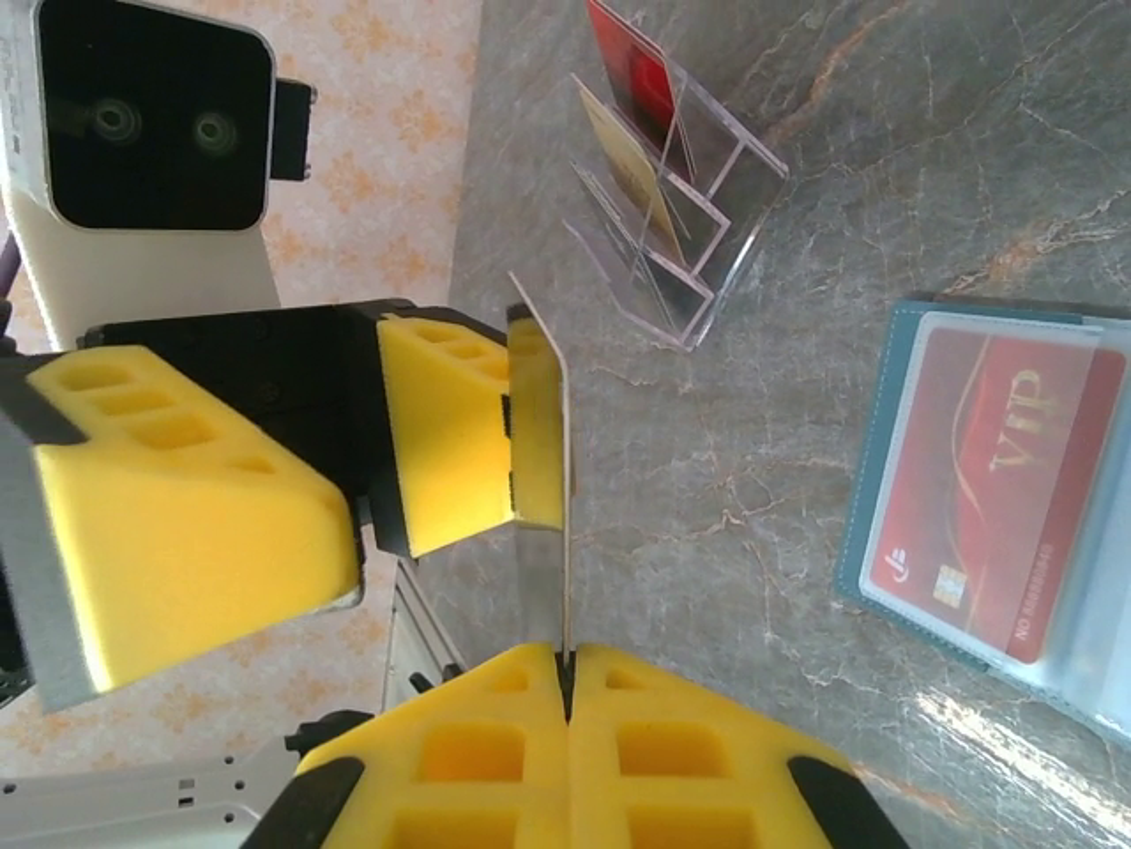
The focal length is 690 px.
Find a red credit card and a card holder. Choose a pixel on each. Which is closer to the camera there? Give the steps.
Red credit card: at (1011, 411), depth ≈ 19.1 cm
Card holder: at (668, 264), depth ≈ 32.8 cm
Comparison: 19.1 < 32.8
Answer: red credit card
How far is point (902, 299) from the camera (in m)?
0.229
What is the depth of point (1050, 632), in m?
0.180
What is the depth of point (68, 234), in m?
0.138
